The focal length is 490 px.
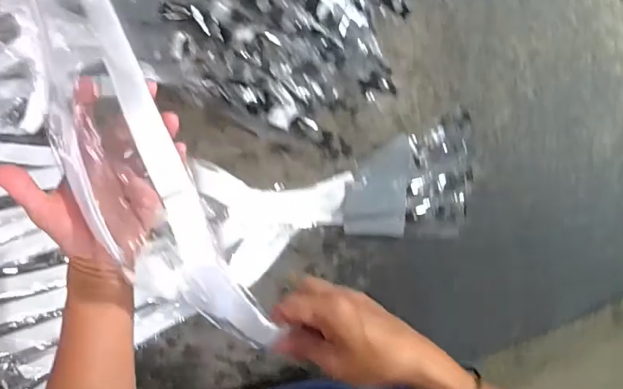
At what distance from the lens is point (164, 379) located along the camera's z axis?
1.896 feet

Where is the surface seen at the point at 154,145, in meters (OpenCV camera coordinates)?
(-0.117, -0.037, 0.350)

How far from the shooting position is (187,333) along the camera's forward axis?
0.577m

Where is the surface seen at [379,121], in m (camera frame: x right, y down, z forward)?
(0.085, -0.086, 0.582)

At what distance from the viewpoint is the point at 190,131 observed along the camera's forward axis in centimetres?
57.7

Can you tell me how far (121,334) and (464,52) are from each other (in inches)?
19.73

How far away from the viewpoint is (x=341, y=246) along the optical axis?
0.583m

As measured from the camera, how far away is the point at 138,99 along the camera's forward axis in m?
0.354

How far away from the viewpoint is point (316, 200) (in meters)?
0.558

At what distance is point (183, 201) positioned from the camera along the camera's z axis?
0.357m

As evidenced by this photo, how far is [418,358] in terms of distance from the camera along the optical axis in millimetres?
357

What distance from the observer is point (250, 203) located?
531 mm

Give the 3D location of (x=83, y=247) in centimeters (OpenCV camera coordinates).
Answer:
(-18.9, 4.8, 37.6)
